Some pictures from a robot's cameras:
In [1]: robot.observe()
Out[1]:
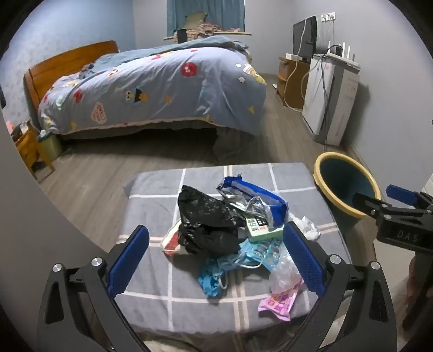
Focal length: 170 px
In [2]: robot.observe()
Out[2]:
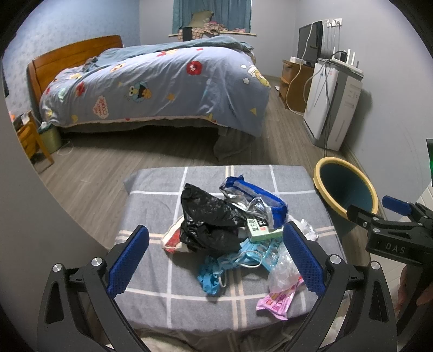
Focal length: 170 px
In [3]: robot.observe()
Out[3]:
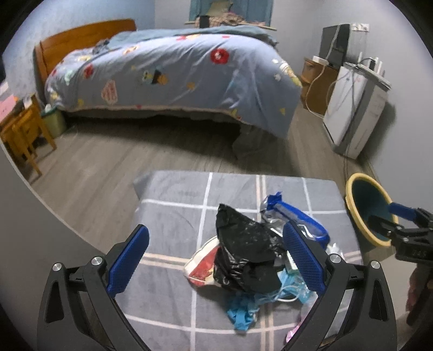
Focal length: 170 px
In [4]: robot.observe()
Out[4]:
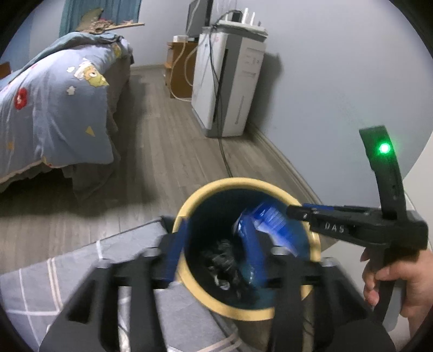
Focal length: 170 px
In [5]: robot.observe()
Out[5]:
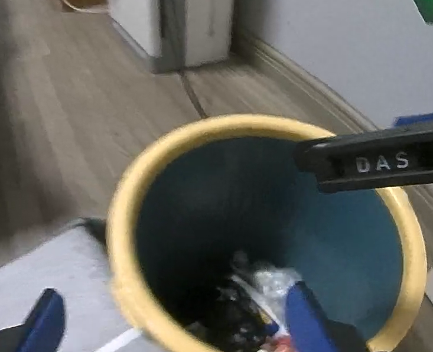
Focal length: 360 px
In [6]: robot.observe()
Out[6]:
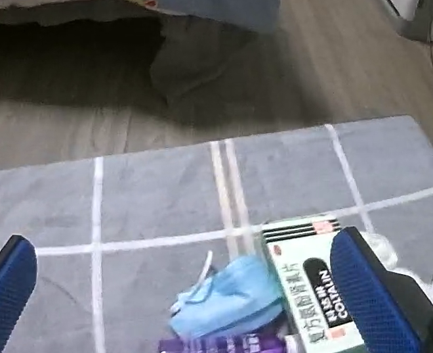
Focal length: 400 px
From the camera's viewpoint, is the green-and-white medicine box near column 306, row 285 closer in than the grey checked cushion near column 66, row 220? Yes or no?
Yes.

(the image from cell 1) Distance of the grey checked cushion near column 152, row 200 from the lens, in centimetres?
39.2 cm.

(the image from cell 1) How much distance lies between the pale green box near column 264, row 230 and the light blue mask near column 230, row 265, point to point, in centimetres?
8.8 cm.

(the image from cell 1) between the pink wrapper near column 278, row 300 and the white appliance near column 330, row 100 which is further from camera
The white appliance.

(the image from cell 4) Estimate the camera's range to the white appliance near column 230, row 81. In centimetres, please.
68.7 cm.

